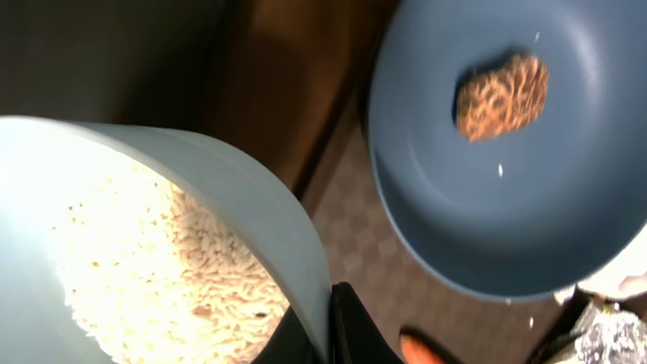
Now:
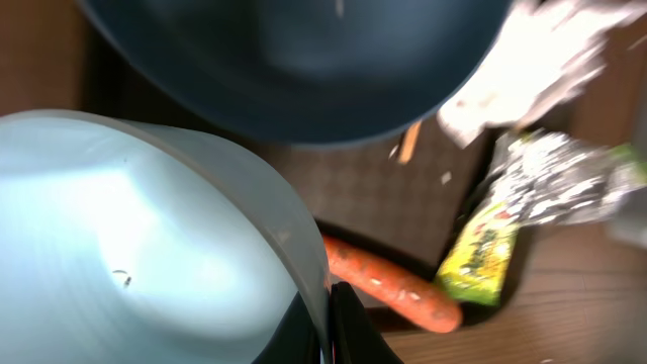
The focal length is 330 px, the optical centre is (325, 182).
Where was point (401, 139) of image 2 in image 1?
hidden
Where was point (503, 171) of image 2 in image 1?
[585, 331]
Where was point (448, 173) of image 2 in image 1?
[532, 317]
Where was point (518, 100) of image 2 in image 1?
[611, 278]
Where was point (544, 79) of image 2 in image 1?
[639, 268]
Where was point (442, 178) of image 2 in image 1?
[530, 320]
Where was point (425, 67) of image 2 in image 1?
[558, 241]
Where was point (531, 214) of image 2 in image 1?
out of view
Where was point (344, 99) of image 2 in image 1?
[487, 246]
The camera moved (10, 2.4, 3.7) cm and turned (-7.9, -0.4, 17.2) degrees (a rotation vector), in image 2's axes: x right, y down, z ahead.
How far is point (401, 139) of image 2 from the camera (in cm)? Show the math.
Match in image 1: hidden, so can't triangulate
Estimated depth ~ 21.1 cm
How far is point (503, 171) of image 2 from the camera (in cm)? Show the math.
Match in image 1: (585, 331)
Lens distortion: small
Without the rotation = (585, 331) rotated by (7.9, 0.4, -17.2) degrees = (605, 201)
Parallax in x = 605 - 503 = 102 px
Pixels from centre = 605 - 325 = 280 px
Depth = (focal length * move right - pixels from centre * move ahead) / parallax = (330 * 10 - 280 * 3.7) / 102 = (3300 - 1036) / 102 = 2264 / 102 = 22.2 cm
